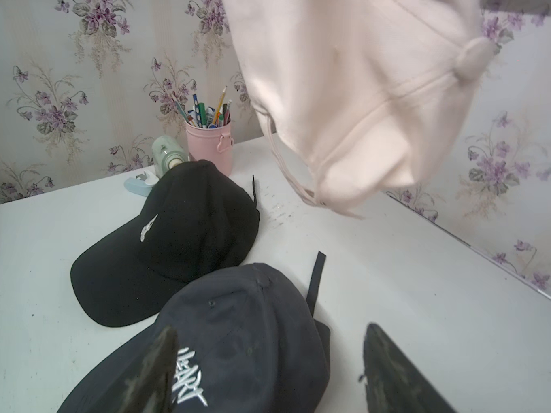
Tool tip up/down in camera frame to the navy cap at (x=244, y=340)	down
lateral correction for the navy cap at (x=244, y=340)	left
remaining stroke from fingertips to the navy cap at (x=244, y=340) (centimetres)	11
